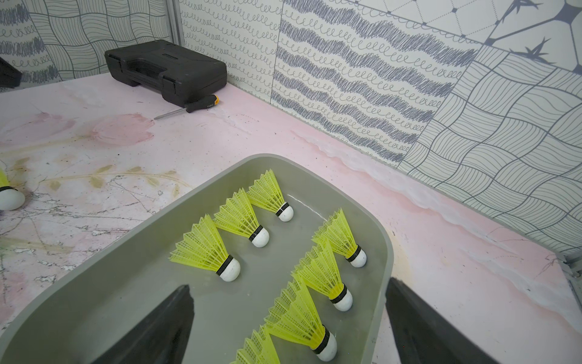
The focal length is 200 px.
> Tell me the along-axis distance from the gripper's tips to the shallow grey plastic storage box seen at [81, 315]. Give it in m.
0.059 meters
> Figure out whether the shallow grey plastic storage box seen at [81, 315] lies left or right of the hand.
Left
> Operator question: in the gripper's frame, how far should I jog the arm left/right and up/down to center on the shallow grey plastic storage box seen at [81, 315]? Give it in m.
0.205 meters left, then 0.115 meters down
